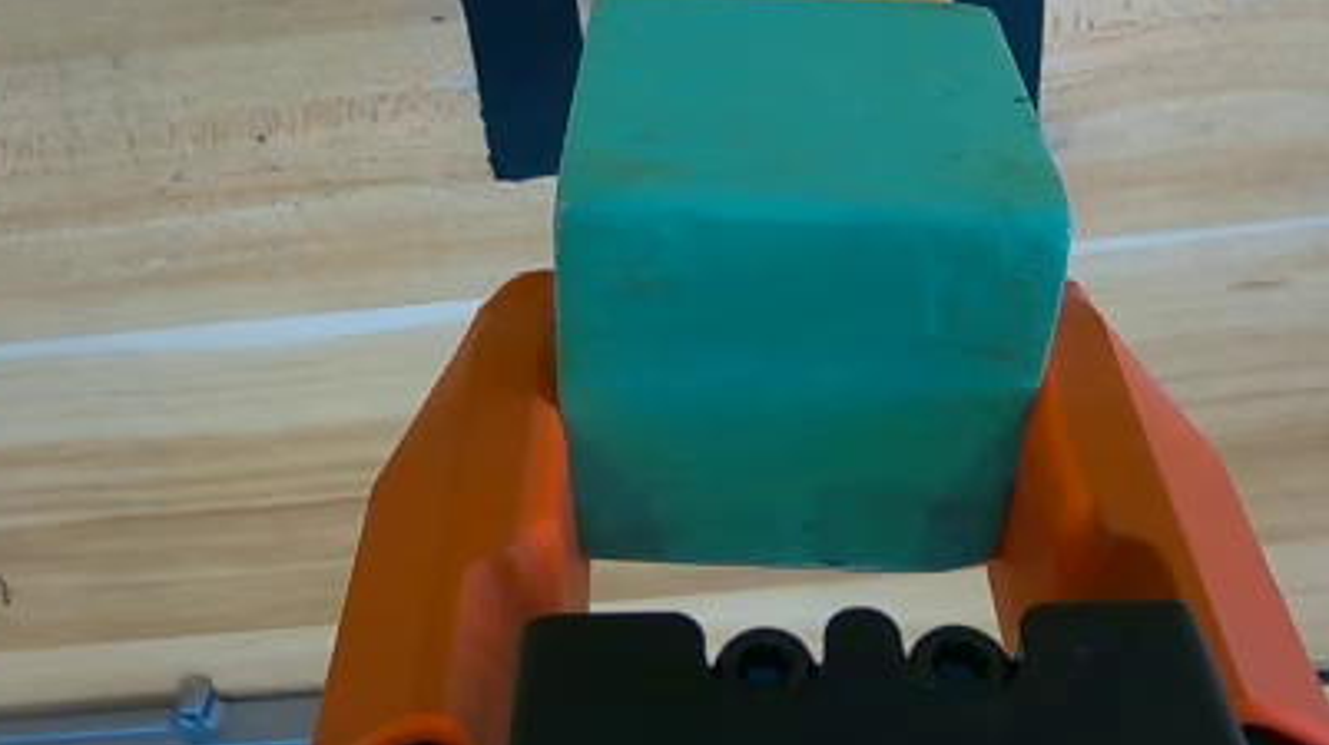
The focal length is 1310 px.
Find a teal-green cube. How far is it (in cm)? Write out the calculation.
Location: (810, 197)
Opposite edges: (559, 272), (1062, 289)
Span in the image = √((1062 − 559)² + (289 − 272)²) = 503 px
Actual span ≈ 3.9 cm
Distance from the camera = focal length × actual span ÷ span in the image = 1310 × 3.9 ÷ 503 = 10.2 cm
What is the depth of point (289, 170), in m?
0.245
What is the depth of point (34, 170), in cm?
24.4
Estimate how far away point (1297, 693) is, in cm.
8.6
